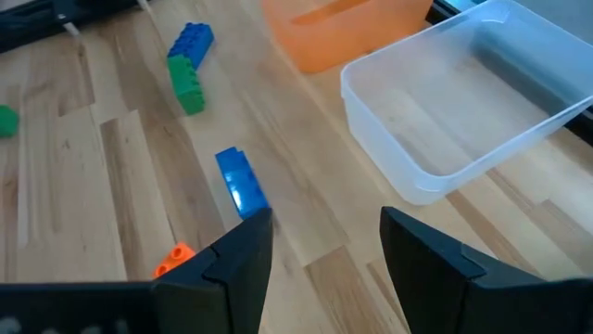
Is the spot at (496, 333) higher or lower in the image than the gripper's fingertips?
lower
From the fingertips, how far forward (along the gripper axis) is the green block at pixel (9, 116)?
about 24.0 cm
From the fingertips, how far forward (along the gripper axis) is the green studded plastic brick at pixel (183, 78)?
about 23.2 cm
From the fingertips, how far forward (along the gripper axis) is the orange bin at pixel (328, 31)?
about 23.4 cm
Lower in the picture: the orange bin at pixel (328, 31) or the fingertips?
the fingertips
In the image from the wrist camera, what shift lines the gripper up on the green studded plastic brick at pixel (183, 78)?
13.6 cm to the left, then 3.3 cm up
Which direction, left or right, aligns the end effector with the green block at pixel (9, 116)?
left
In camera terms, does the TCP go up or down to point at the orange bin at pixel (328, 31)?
up
